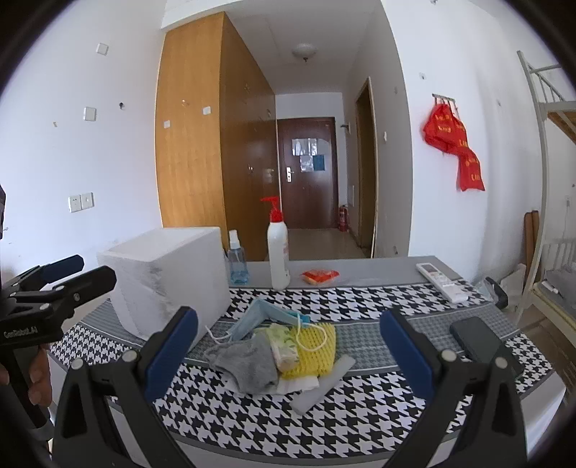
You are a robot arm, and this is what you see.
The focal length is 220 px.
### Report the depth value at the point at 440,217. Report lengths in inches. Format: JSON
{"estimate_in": 48.8}

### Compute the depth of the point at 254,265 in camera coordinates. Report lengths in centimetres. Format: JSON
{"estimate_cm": 62.9}

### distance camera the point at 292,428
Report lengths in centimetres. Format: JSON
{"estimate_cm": 17.6}

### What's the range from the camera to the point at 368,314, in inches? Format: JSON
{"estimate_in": 14.7}

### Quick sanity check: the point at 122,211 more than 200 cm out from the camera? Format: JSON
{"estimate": false}

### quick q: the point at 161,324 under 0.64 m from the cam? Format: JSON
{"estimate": true}

